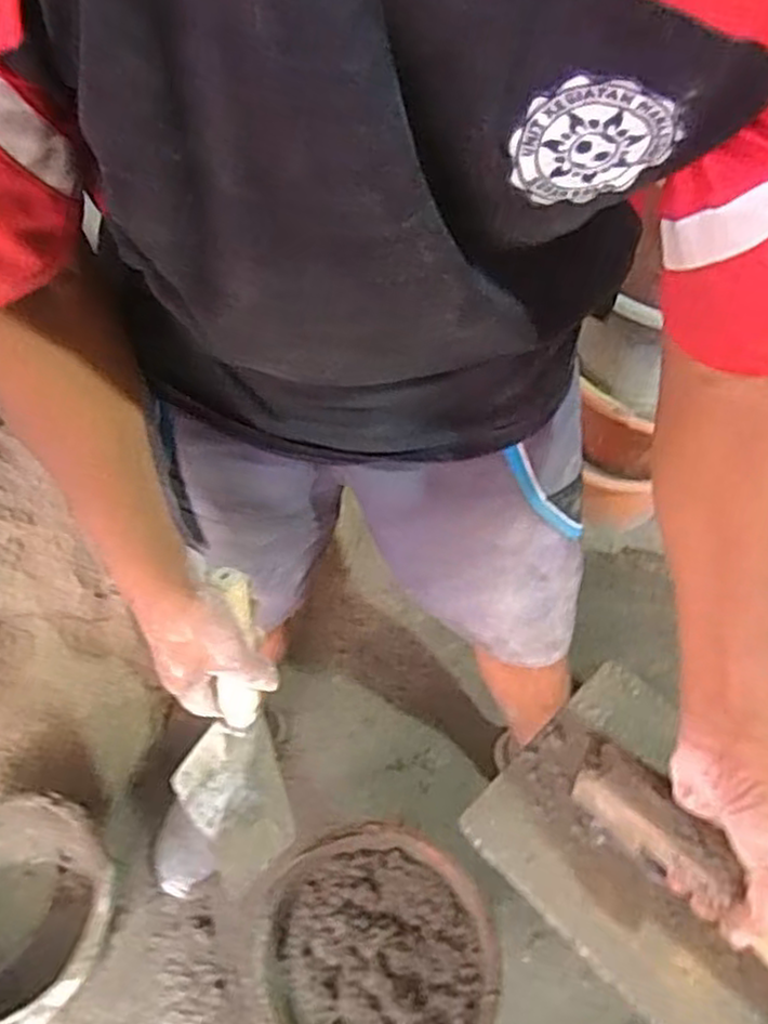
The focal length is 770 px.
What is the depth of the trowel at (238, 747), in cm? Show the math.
Opposite edges: (242, 574), (178, 896)
True size ≈ 26.0 cm
Size in pixels = √((242 − 178)² + (896 − 574)²) = 328 px
Depth = focal length × true size / size in pixels = 770 × 26.0 / 328 = 61.0 cm
